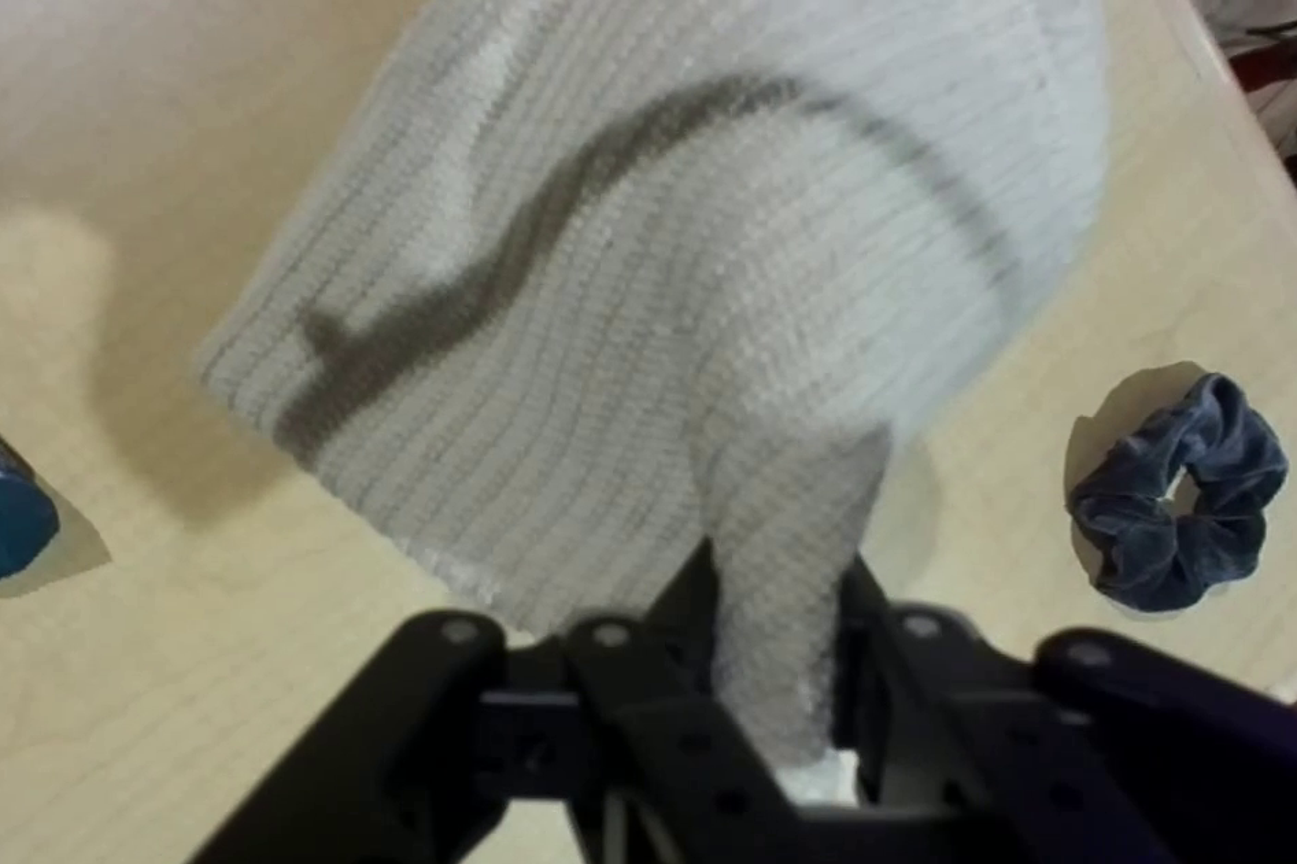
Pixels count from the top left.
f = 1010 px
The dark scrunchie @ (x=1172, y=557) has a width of 9 centimeters.
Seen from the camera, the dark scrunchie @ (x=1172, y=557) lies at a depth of 43 centimeters.
